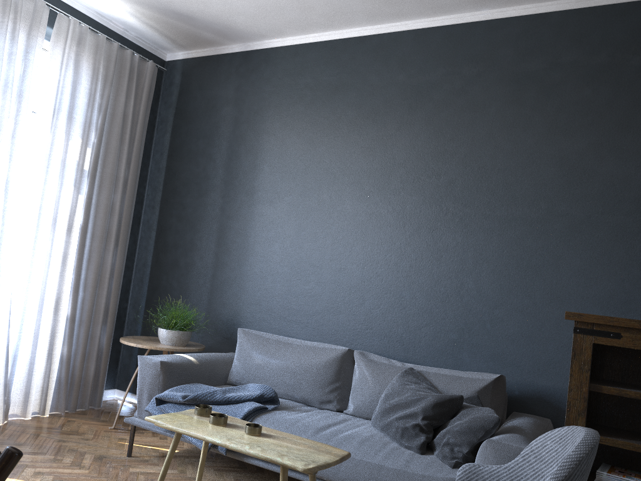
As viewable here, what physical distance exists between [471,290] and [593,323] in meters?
0.82

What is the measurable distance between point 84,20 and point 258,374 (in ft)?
9.63

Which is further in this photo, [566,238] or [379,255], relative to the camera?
[379,255]

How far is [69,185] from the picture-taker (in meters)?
3.93

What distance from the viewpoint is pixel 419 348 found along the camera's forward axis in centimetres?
345

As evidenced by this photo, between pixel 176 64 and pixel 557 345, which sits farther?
pixel 176 64

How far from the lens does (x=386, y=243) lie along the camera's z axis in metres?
3.65

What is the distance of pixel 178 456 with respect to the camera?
3400mm

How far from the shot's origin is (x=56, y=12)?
3.96 m

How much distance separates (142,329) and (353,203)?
6.99 ft

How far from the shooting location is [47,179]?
148 inches

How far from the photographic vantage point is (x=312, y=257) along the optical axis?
391 centimetres

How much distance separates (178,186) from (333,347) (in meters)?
2.07

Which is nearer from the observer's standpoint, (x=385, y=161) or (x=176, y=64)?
(x=385, y=161)

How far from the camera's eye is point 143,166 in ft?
15.6

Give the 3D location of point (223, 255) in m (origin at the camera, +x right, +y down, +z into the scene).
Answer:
(-0.75, 0.05, 4.30)

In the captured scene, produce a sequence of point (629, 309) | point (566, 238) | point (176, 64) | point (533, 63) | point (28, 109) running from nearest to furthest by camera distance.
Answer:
point (629, 309)
point (566, 238)
point (533, 63)
point (28, 109)
point (176, 64)

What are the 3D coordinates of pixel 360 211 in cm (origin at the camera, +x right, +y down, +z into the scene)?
(27, -26, 377)

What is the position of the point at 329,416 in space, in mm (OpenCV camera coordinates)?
(51, 943, 3129)

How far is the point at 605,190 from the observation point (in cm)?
306

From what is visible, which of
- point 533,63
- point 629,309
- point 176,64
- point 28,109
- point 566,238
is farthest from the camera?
point 176,64

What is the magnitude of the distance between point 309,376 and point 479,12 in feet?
8.26

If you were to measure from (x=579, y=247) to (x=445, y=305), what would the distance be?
2.72 feet
